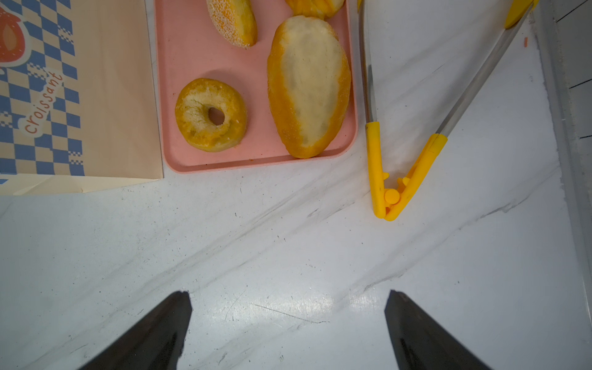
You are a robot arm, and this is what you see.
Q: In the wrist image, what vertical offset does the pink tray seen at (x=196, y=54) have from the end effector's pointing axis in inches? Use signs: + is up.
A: +4
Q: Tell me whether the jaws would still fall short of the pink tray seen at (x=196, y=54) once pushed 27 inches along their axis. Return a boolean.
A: False
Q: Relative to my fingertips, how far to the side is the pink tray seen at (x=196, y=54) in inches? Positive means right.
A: -5
